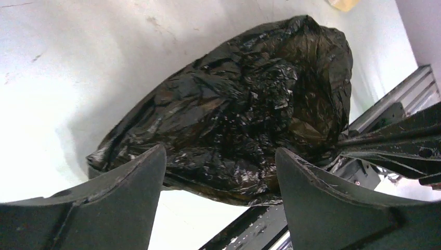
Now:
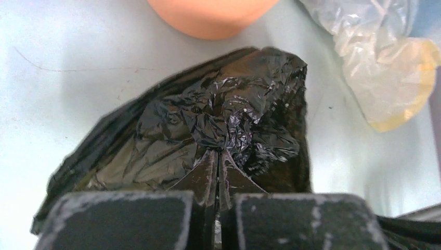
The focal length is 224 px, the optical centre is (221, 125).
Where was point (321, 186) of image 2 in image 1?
hidden
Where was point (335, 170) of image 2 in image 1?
hidden
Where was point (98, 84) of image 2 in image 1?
out of view
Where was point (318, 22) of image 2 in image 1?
out of view
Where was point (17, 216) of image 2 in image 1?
out of view
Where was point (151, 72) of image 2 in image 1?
[25, 10]
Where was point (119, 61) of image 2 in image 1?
out of view
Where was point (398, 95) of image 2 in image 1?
out of view
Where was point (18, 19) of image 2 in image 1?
out of view
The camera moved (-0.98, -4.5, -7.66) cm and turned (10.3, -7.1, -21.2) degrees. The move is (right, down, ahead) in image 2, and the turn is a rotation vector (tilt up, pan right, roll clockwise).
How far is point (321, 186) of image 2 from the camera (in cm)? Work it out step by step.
Same point in image 1: hidden, so can't triangulate
Depth by eye: about 42.6 cm
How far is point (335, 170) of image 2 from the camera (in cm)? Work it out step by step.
Same point in image 1: hidden, so can't triangulate
Depth by eye: about 44.3 cm
